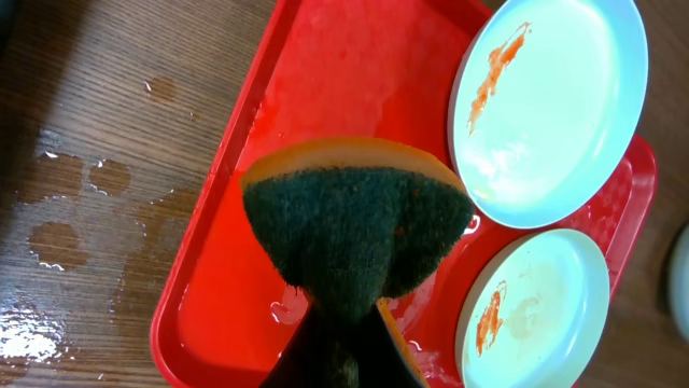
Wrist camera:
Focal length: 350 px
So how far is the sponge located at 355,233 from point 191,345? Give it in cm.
18.7 cm.
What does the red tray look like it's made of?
It looks like smooth, glossy plastic.
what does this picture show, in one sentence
A wrist-camera view of a gripper pinching a sponge above a red tray that holds two dirty light-colored dishes.
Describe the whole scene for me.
A gripper is holding a two-tone sponge, dark green and orange, over a wet red tray. Two pale dishes with orange-red smears sit at the right side of the tray. The tray is on a brown wood-grain surface with puddles of liquid on the left.
